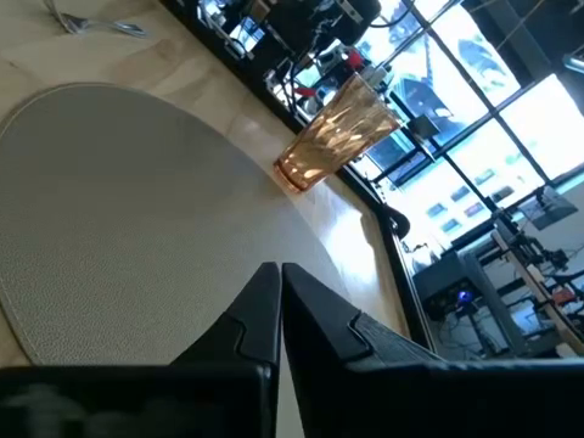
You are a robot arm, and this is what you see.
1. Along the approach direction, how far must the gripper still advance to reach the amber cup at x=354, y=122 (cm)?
39.0 cm in the pointing direction.
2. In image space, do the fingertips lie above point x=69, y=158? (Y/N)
N.
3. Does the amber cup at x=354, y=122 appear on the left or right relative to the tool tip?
Right, that's it.
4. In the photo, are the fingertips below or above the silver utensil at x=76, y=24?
The fingertips appear below the silver utensil at x=76, y=24 in the photo.
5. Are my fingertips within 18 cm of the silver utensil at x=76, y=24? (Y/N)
N
